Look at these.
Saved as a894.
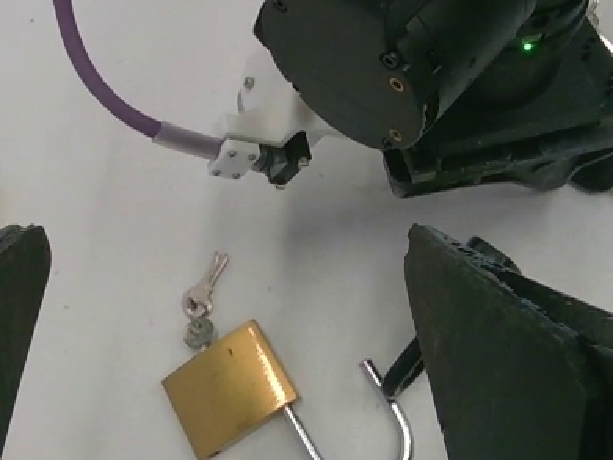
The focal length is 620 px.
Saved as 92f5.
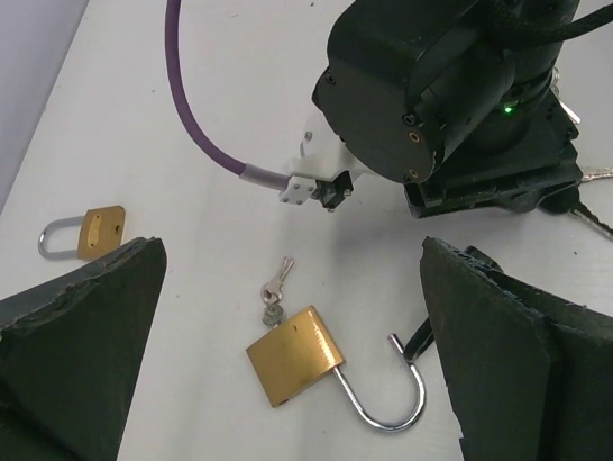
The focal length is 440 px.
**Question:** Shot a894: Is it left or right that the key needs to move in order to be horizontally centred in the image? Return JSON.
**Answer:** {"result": "left"}

